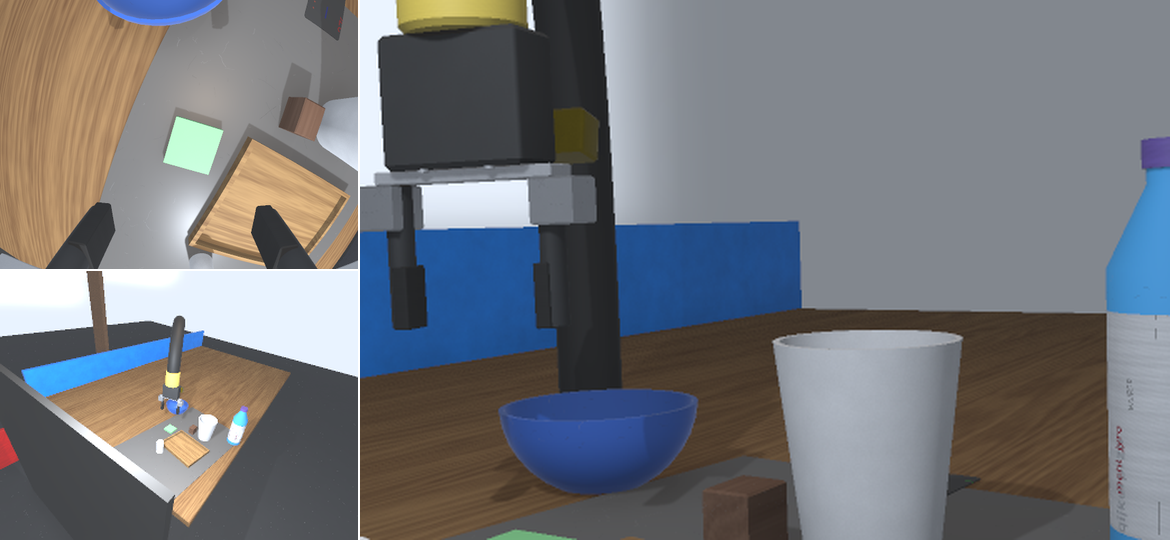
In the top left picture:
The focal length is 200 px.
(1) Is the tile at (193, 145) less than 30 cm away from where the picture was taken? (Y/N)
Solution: Y
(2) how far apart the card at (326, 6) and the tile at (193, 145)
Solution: 23.2 cm
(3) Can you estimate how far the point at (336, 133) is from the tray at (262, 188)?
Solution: 9.7 cm
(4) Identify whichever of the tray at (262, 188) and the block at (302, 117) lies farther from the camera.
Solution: the tray
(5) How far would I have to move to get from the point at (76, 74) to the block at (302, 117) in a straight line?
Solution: 22.4 cm
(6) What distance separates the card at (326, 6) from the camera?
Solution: 16.2 cm
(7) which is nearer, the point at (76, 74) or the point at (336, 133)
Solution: the point at (336, 133)
